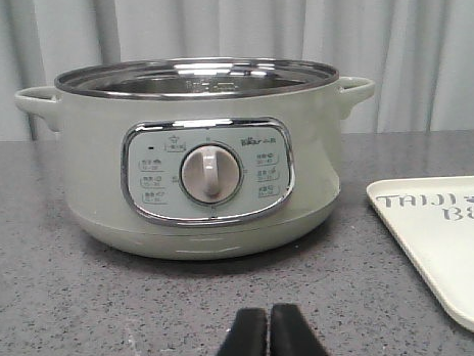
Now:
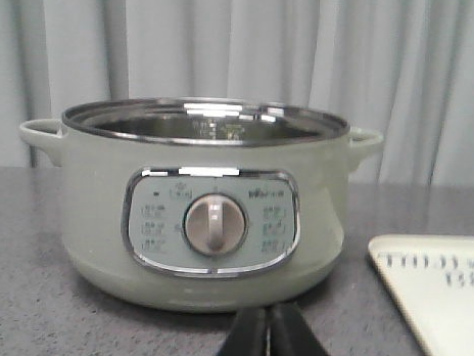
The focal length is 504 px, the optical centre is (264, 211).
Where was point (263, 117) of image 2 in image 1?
[253, 72]
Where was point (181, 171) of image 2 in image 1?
[174, 124]
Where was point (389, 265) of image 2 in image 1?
[388, 206]
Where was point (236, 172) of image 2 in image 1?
[227, 121]
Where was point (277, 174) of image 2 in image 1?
[268, 122]
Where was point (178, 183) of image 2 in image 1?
[171, 136]
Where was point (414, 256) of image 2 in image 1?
[412, 196]
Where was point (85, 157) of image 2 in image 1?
[81, 116]
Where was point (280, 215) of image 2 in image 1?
[274, 161]
